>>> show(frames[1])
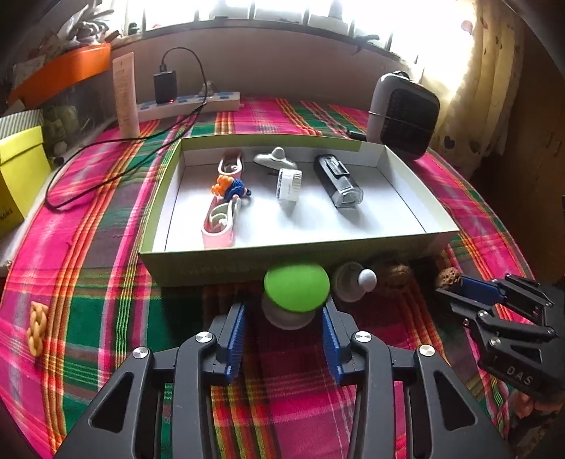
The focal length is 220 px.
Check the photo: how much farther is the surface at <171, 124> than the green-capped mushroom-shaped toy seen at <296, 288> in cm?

19.8 centimeters.

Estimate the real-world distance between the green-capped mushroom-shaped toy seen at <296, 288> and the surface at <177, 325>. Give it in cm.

7.4 centimeters.

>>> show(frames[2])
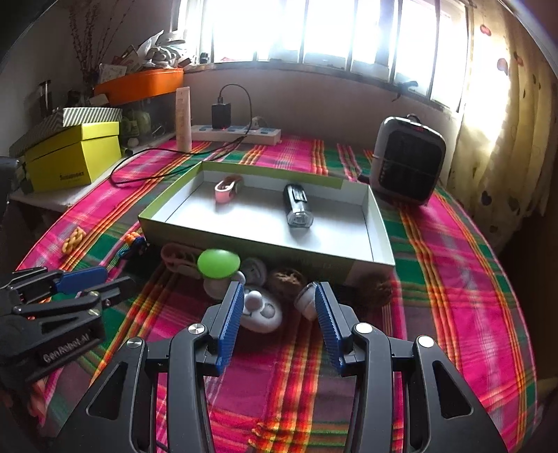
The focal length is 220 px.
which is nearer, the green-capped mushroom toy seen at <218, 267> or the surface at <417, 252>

The green-capped mushroom toy seen at <218, 267>.

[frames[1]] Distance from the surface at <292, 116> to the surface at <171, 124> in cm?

22.0 centimeters.

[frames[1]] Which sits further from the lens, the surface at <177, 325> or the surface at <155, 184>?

The surface at <155, 184>.

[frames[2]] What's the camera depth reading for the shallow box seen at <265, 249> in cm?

17.2 centimeters.

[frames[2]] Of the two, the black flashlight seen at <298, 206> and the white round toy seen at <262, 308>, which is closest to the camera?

The white round toy.

